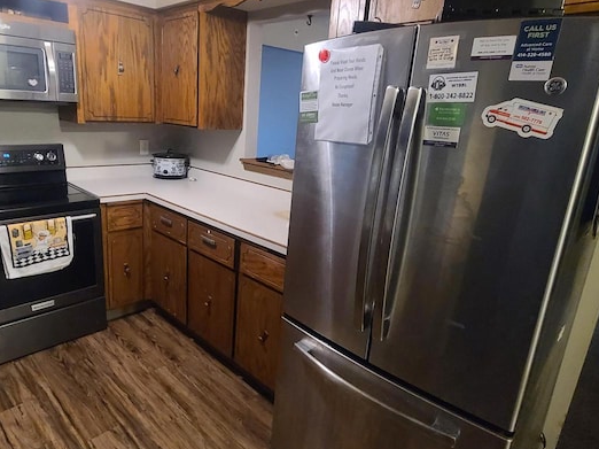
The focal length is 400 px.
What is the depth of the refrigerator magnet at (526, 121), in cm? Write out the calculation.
Edge pixels: (483, 109), (556, 127)
Actual size: about 16.9 cm
Size in the image = sqrt((556 - 483)^2 + (127 - 109)^2) = 75 px
Depth = focal length * actual size / size in the image = 400 * 16.9 / 75 = 90.1 cm
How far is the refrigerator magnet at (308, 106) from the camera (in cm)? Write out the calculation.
Edge pixels: (309, 90), (308, 123)
Actual size: about 10.8 cm
Size in the image = sqrt((309 - 308)^2 + (123 - 90)^2) = 33 px
Depth = focal length * actual size / size in the image = 400 * 10.8 / 33 = 130.9 cm
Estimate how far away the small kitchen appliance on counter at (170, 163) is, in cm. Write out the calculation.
Edge pixels: (151, 164), (190, 164)
Actual size: about 30.4 cm
Size in the image = 190 - 151 = 39 px
Depth = focal length * actual size / size in the image = 400 * 30.4 / 39 = 311.8 cm
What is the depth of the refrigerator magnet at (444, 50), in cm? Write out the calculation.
Edge pixels: (442, 36), (442, 69)
Actual size: about 8.4 cm
Size in the image = 69 - 36 = 33 px
Depth = focal length * actual size / size in the image = 400 * 8.4 / 33 = 101.8 cm
